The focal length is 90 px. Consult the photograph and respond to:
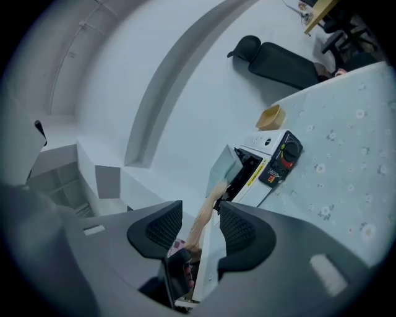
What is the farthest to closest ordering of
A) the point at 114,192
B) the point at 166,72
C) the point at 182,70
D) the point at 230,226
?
the point at 114,192
the point at 182,70
the point at 166,72
the point at 230,226

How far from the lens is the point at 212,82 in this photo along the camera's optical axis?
20.67 inches

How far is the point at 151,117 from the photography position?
1.931 ft

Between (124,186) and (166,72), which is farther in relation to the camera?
(124,186)

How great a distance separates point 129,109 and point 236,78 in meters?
0.78

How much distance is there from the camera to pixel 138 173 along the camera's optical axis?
631 mm

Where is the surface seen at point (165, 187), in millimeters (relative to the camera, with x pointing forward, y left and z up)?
(635, 241, -225)

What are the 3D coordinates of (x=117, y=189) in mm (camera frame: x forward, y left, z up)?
(681, 755, -307)

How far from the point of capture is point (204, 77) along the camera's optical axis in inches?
20.85

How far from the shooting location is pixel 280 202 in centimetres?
17.8

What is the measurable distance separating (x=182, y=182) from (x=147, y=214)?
737 millimetres

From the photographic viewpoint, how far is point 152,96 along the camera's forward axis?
506mm

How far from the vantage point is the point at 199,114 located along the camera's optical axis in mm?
603

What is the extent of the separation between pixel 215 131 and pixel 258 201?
488mm

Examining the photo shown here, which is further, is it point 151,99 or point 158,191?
point 158,191

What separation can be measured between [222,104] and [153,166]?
0.75 metres

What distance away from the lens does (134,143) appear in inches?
24.18
